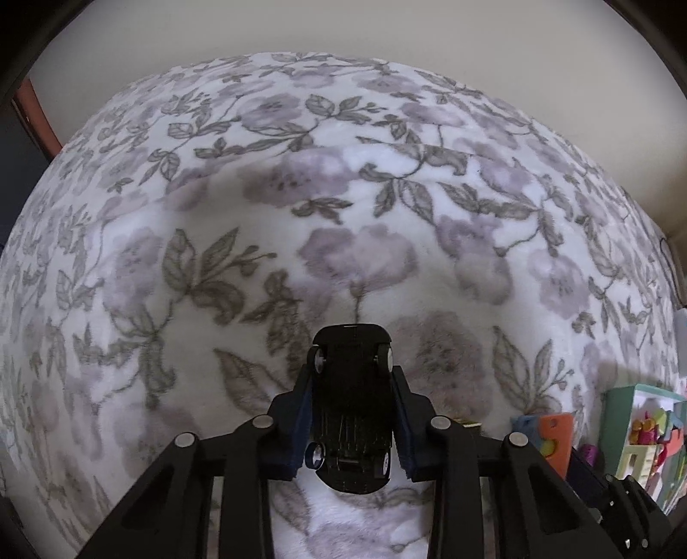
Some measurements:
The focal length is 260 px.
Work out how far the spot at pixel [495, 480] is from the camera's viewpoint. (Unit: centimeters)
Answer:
The spot at pixel [495, 480] has a depth from the camera of 6.1 cm.
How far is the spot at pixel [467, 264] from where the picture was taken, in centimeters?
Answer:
The range from the camera to the spot at pixel [467, 264] is 14.9 cm.
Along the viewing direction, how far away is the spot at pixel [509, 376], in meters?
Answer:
Along the camera's viewing axis, the spot at pixel [509, 376] is 0.129 m out.
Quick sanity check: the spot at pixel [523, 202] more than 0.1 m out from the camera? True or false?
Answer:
True
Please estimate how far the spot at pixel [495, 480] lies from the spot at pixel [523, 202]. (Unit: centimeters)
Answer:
The direct distance between the spot at pixel [495, 480] and the spot at pixel [523, 202] works out to 19.9 cm.
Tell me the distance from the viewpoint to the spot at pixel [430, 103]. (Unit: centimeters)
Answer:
The spot at pixel [430, 103] lies at roughly 20.9 cm from the camera.
